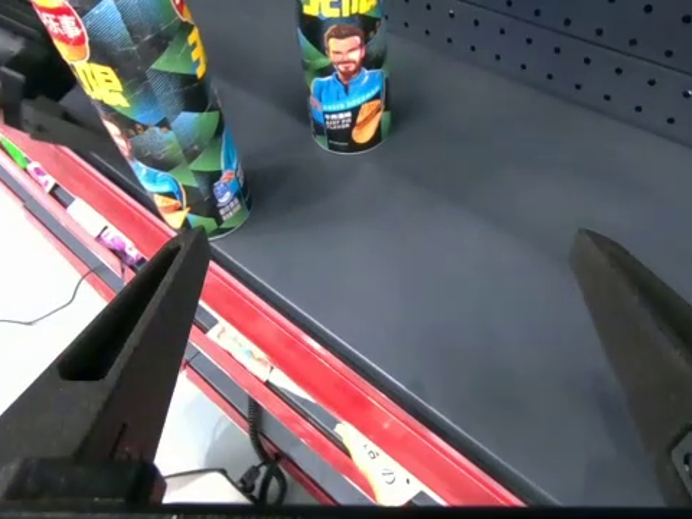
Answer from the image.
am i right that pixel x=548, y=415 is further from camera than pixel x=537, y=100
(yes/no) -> No.
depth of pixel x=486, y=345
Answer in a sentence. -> From the lens, pixel x=486, y=345 is about 269 mm away.
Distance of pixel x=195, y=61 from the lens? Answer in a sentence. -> Pixel x=195, y=61 has a depth from the camera of 239 mm.
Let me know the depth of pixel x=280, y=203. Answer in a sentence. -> Relative to the camera, pixel x=280, y=203 sits at a depth of 348 mm.
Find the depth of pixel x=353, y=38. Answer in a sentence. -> Pixel x=353, y=38 lies at roughly 294 mm from the camera.
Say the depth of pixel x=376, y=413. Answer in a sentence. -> The distance from the camera to pixel x=376, y=413 comes out to 262 mm.
